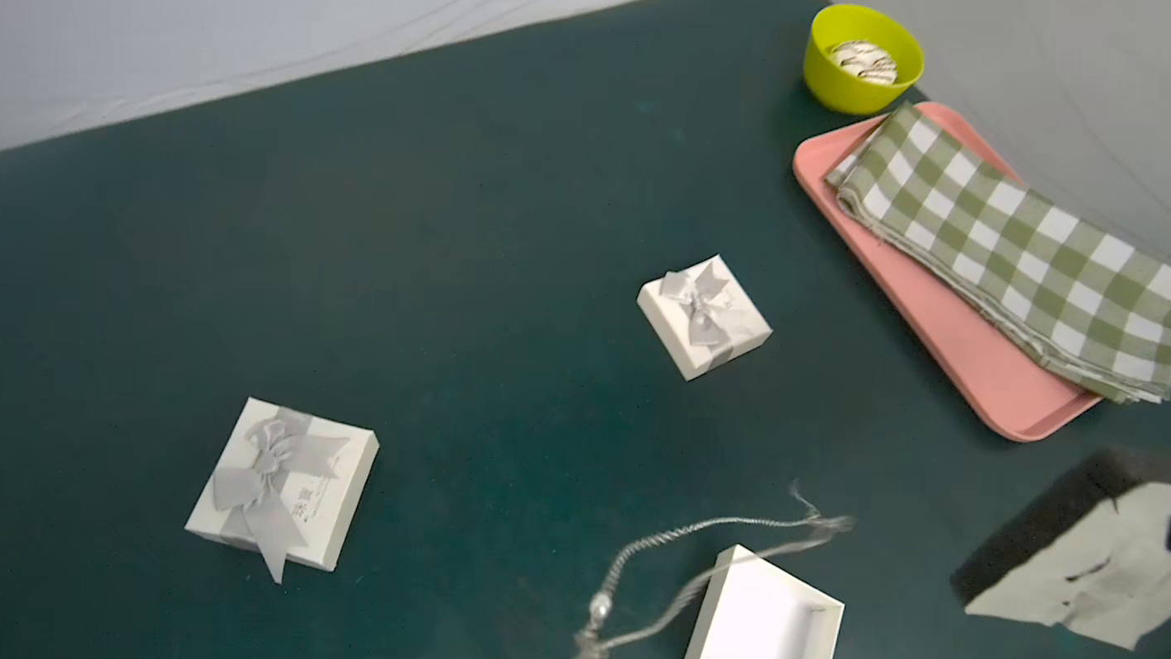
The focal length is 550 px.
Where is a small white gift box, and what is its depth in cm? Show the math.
Location: (277, 505)
Opposite edges: (217, 467), (352, 517)
Size in the image = sqrt((352 - 217)^2 + (517 - 467)^2) = 144 px
Actual size: about 7.9 cm
Distance from the camera = focal length * actual size / size in the image = 550 * 7.9 / 144 = 30.2 cm
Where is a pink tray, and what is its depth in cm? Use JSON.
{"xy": [1023, 402], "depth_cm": 44.2}
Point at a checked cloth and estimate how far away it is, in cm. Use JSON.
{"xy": [1079, 298], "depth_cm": 48.6}
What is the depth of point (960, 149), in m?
0.537
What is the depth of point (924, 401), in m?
0.436
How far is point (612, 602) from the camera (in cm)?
34.2
